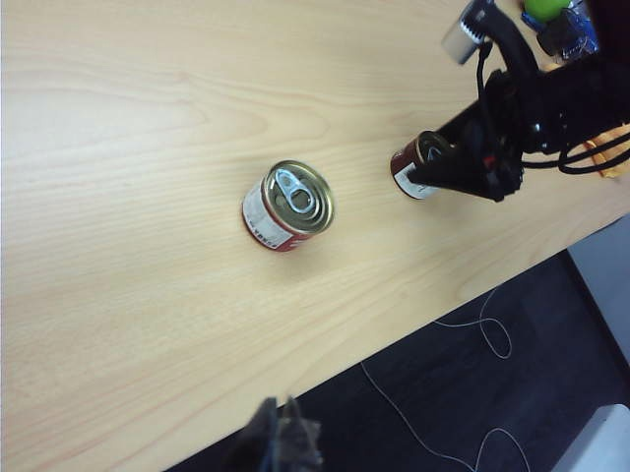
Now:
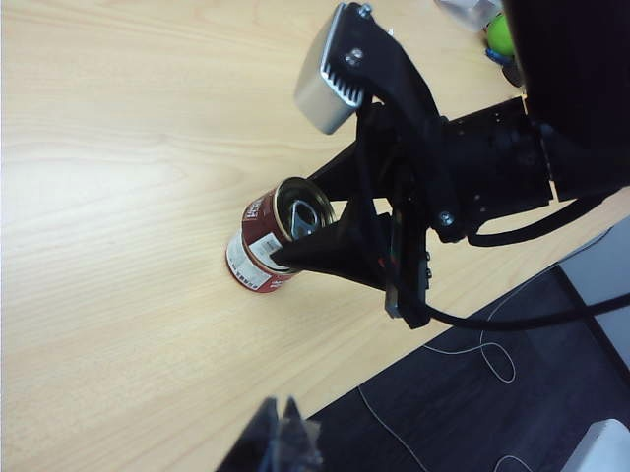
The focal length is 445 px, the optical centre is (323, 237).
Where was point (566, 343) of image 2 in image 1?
[564, 324]
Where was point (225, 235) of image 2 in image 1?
[246, 187]
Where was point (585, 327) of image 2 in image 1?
[584, 311]
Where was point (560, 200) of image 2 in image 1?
moved
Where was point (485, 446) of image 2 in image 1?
[476, 418]
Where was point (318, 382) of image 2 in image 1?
[335, 346]
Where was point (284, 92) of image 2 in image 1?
[314, 39]
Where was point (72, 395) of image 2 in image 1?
[83, 343]
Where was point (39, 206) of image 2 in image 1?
[52, 140]
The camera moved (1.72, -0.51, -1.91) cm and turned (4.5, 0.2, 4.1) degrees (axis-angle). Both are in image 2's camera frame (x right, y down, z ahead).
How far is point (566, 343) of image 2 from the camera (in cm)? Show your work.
Same point in image 1: (564, 324)
Lens distortion: small
Without the rotation = (564, 324) rotated by (-4.5, -0.2, -4.1) degrees = (573, 343)
Parallax in x = 573 − 566 = 7 px, too small to triangulate
Depth by eye ≈ 184.1 cm
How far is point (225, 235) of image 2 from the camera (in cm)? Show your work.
Same point in image 1: (246, 187)
Lens distortion: small
Without the rotation = (246, 187) rotated by (-4.5, -0.2, -4.1) degrees = (243, 228)
Parallax in x = 243 − 225 = 18 px
Pixels from centre = 243 − 323 = -80 px
Depth = (focal length × move right − pixels from centre × move ahead) / parallax = (445 × 1.72 − (-80) × (-1.91)) / 18 = (765.4 − 152.8) / 18 = 612.6 / 18 = 34.0 cm
